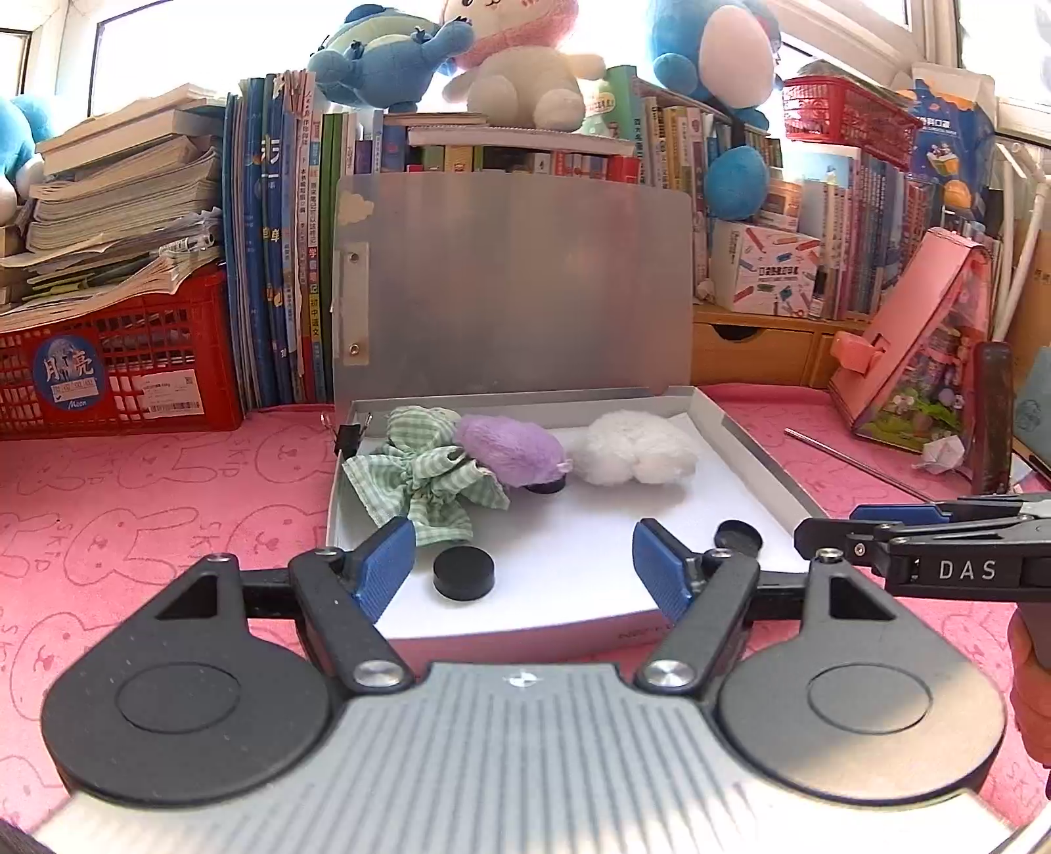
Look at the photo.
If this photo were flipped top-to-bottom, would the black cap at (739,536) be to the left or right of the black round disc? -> Right
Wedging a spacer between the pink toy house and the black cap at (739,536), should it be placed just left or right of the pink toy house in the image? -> Left
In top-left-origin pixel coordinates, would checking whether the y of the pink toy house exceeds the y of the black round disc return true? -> No
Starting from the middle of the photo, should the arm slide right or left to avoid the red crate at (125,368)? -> Right
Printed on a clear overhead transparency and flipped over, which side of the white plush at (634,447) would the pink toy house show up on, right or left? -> Left
